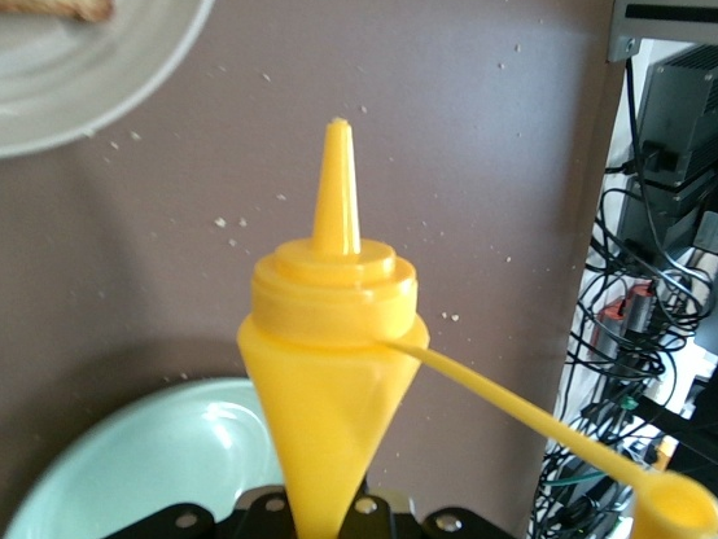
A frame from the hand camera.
Prompt: Point to the yellow squeeze bottle, then give the depth in centimetres. (Use "n/a" if it's out of view.)
Response: (333,347), 10.5cm

Prompt: Is there a beige plate in this image? Write 1 for yes and 0 for no.
Response: 1

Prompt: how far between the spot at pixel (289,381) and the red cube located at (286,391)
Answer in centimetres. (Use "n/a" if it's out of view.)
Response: n/a

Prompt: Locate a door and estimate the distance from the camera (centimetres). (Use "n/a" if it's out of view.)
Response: n/a

Prompt: Is a mint-green plate in the frame? Write 1 for yes and 0 for no.
Response: 1

Prompt: Along the viewing direction, how far away is the spot at pixel (368,206)? Answer in centimetres.
Response: ~33.8cm

